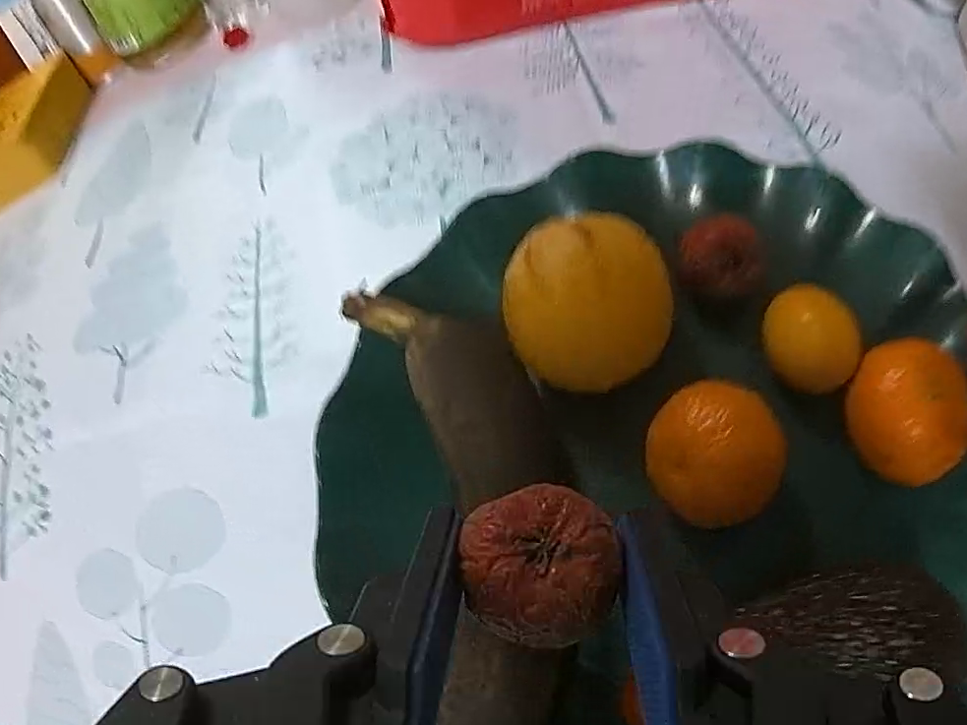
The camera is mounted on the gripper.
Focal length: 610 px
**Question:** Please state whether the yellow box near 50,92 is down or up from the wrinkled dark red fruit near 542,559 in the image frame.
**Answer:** Up

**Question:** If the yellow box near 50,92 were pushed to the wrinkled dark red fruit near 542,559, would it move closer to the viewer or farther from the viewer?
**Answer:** Closer

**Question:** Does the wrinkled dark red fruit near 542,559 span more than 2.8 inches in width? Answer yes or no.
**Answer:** No

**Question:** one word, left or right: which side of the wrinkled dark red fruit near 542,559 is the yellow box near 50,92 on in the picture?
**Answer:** Left

